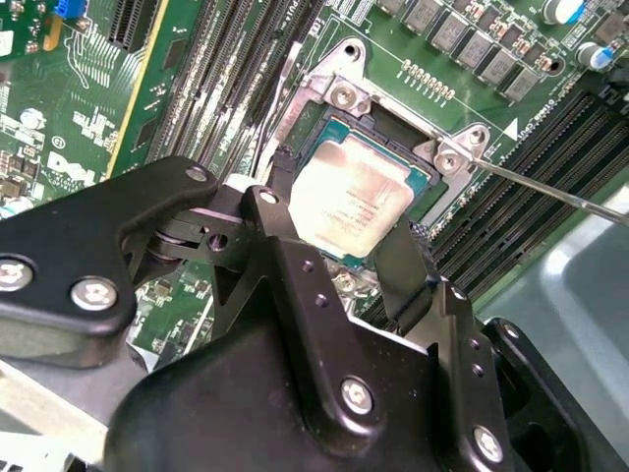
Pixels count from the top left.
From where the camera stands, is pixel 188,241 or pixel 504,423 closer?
pixel 504,423
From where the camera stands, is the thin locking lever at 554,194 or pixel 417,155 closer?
the thin locking lever at 554,194
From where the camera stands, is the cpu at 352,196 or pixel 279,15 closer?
pixel 279,15
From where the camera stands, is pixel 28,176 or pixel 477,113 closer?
pixel 477,113
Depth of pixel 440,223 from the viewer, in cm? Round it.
~17cm
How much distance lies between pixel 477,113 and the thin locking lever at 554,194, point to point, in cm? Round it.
~5cm
